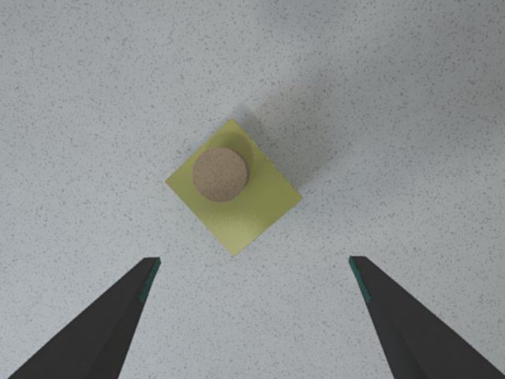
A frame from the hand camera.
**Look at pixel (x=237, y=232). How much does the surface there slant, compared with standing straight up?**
~90°

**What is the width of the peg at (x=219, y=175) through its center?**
~3 cm

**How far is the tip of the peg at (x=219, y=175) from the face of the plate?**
~2 cm

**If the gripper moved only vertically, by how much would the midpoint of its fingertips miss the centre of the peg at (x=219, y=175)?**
~5 cm

